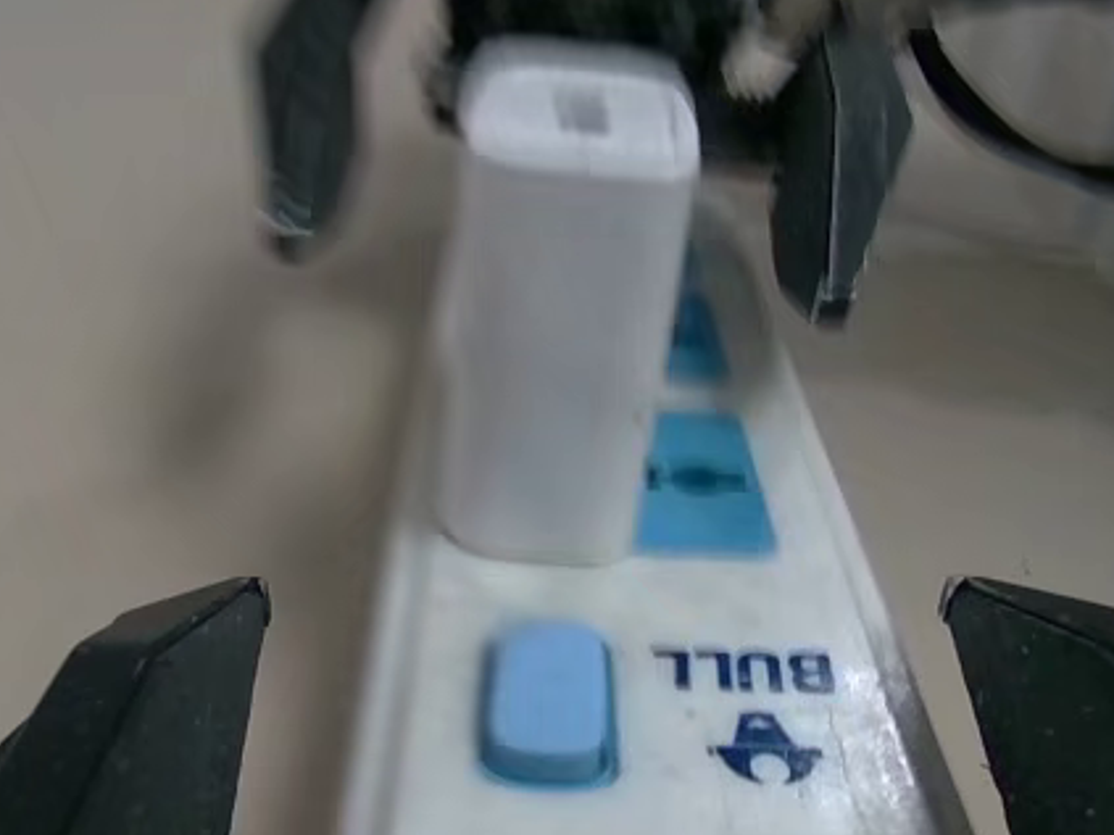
Operator: camera to the white charger near (654, 825) distance pls
Answer in millimeters.
Robot: 97 mm
Operator: camera to the switch near (549, 704) distance pls
Answer in millimeters.
Robot: 104 mm
Operator: open gripper how much for the switch near (549, 704)? Answer in millimeters.
Robot: 13 mm
